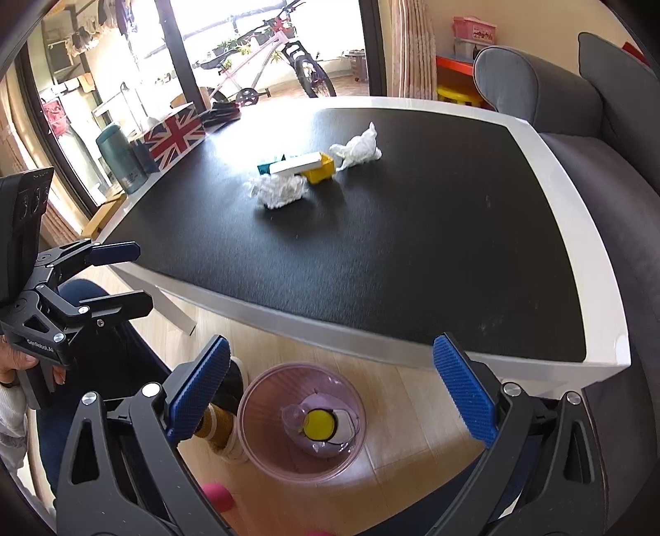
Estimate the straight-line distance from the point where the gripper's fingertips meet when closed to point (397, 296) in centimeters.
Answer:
7.1

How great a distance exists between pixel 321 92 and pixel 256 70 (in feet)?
1.620

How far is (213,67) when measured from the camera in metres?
1.127

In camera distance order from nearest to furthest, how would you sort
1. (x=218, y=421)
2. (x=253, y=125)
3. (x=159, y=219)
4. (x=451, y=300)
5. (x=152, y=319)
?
1. (x=451, y=300)
2. (x=159, y=219)
3. (x=218, y=421)
4. (x=253, y=125)
5. (x=152, y=319)

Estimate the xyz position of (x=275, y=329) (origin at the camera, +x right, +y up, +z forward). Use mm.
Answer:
(-43, -50, 197)

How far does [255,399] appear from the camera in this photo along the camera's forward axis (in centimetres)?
39.2

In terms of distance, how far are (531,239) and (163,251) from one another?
0.402 metres

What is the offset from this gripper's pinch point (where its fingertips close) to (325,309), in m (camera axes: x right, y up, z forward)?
(-0.004, 0.006, 0.053)

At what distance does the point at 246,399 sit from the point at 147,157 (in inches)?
20.67

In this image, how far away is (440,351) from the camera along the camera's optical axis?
10.4cm

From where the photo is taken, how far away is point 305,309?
185mm

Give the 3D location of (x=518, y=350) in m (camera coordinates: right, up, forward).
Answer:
(0.133, -0.058, 0.135)

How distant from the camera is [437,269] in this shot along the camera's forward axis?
0.613ft

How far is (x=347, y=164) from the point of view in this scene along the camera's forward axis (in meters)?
0.278

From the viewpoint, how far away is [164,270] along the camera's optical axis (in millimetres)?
238

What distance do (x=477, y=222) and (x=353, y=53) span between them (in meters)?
2.553

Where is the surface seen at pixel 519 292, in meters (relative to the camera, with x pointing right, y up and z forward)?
(0.152, -0.019, 0.161)

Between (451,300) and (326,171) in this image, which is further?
(326,171)

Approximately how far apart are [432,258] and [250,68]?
1.796 meters

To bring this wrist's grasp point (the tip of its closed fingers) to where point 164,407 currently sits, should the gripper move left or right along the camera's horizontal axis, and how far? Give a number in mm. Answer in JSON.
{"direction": "left", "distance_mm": 55}

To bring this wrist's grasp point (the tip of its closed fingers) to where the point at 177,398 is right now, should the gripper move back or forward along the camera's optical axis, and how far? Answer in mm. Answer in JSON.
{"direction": "back", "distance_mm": 63}

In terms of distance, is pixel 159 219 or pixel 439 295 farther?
pixel 159 219

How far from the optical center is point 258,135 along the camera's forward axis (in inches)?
16.44

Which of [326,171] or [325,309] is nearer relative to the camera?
[325,309]

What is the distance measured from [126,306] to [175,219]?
21.5 cm

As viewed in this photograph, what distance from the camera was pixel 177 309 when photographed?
2.077 feet

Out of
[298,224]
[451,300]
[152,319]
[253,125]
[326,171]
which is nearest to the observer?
[451,300]
